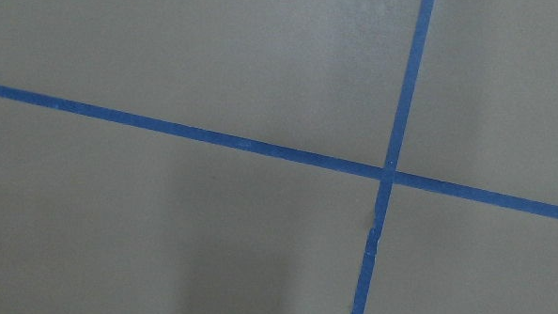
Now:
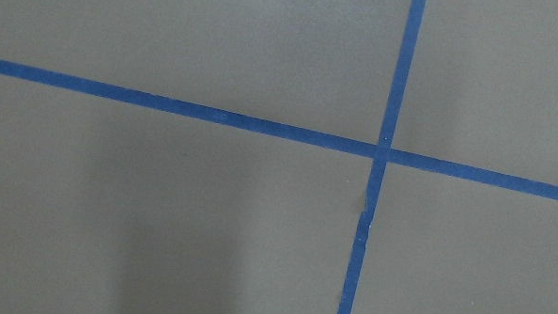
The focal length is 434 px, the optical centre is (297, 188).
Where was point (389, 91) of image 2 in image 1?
[393, 121]
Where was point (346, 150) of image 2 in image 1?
[355, 173]
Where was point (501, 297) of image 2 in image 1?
[505, 310]
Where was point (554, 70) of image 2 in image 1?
[545, 99]
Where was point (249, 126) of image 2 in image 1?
[270, 152]
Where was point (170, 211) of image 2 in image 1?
[201, 227]
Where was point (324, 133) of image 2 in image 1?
[336, 157]
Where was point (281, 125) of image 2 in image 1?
[298, 151]
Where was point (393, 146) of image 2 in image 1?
[397, 169]
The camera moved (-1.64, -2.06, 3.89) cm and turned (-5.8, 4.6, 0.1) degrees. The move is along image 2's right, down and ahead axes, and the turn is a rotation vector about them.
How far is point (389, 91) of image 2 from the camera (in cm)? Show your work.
Match in image 1: (393, 121)
Lens distortion: small
Corrected for the turn = (393, 121) rotated by (5.8, -4.6, -0.1) degrees = (358, 76)
Parallax in x = 358 - 389 = -31 px
Pixels from centre = 358 - 297 = 61 px
Depth = (focal length × move right - pixels from centre × move ahead) / parallax = (434 × (-1.64) - 61 × 3.89) / (-31) = (-711.76 - 237.29) / (-31) = -949.05 / (-31) = 30.6 cm
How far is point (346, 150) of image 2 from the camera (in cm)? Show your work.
Match in image 1: (355, 173)
Lens distortion: small
Corrected for the turn = (355, 173) rotated by (5.8, -4.6, -0.1) degrees = (320, 129)
Parallax in x = 320 - 346 = -26 px
Pixels from centre = 320 - 297 = 23 px
Depth = (focal length × move right - pixels from centre × move ahead) / parallax = (434 × (-1.64) - 23 × 3.89) / (-26) = (-711.76 - 89.47) / (-26) = -801.23 / (-26) = 30.8 cm
